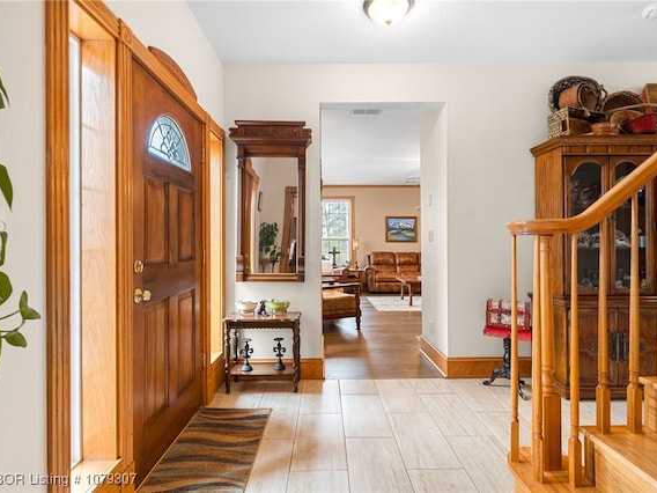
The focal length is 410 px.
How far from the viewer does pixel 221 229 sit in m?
3.38

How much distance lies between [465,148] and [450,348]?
5.56 feet

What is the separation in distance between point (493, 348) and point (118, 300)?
2.95m

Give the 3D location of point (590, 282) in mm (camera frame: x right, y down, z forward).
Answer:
(1982, 276, 3127)

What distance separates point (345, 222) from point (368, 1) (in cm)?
775

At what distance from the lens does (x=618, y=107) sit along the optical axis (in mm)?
3331

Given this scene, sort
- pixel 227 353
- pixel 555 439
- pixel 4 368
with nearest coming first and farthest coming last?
pixel 4 368
pixel 555 439
pixel 227 353

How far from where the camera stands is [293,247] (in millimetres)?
3444

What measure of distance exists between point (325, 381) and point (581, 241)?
90.1 inches

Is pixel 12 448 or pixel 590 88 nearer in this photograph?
pixel 12 448

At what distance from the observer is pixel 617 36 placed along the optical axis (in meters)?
3.07

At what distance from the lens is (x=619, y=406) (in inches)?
113

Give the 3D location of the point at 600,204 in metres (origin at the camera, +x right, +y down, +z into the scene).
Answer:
(1.01, -0.16, 1.53)

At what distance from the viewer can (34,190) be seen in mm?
1223

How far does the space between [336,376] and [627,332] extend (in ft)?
7.27

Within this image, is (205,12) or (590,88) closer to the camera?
(205,12)

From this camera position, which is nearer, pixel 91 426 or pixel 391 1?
pixel 91 426

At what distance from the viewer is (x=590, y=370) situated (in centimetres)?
298

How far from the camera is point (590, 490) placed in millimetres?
1460

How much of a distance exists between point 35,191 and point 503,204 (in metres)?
3.26

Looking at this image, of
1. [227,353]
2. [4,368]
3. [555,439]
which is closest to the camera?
[4,368]

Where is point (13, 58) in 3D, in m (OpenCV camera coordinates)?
(-0.89, -0.53, 1.16)

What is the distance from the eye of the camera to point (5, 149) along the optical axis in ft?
3.67
